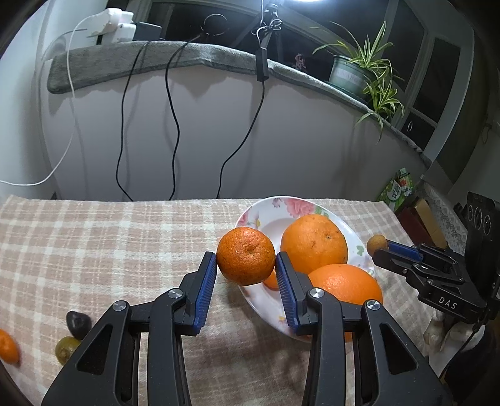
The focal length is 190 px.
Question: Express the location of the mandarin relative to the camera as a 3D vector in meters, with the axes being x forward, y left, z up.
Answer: [0.109, 0.000, -0.028]

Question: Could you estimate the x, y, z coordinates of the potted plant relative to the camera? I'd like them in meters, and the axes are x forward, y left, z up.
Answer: [0.379, -0.288, 0.367]

